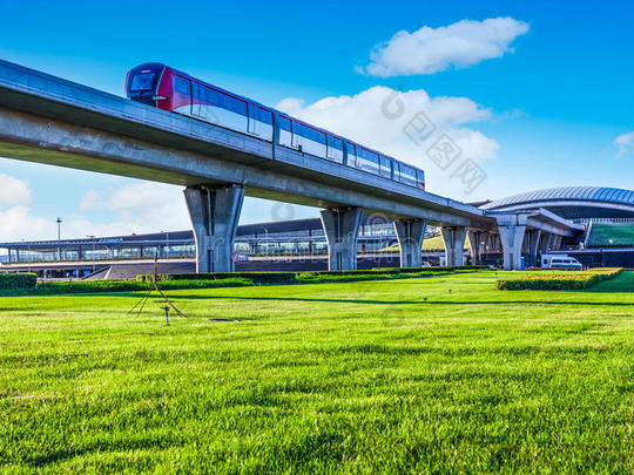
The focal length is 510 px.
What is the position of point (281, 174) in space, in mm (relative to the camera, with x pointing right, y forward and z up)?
(-3053, 43460, 5411)

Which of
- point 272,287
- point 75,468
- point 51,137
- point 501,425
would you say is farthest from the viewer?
point 272,287

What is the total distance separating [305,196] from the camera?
155 feet

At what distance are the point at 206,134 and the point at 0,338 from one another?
24.4 meters

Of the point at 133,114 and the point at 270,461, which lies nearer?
the point at 270,461

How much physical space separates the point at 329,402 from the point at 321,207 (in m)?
50.9

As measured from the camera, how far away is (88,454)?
12.7 feet

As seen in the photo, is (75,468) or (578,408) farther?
(578,408)

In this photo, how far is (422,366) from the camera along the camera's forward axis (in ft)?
21.6

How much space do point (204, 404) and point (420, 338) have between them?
5013mm

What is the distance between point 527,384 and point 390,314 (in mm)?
8247

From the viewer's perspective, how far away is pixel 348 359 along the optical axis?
7079mm

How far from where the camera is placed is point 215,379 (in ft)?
19.5

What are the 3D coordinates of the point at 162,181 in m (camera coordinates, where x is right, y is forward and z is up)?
(-11.50, 38.02, 4.20)

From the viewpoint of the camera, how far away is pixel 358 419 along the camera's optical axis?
14.9 feet

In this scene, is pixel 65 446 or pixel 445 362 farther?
pixel 445 362

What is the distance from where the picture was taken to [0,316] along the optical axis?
14305mm

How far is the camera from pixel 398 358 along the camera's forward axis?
7187mm

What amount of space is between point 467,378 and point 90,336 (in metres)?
7.02

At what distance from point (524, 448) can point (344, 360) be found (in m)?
3.31

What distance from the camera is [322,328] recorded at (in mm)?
10539

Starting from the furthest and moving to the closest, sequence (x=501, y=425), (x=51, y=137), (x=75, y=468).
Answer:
(x=51, y=137) > (x=501, y=425) > (x=75, y=468)

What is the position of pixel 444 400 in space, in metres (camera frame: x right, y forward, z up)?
(1.28, 5.09, -1.64)
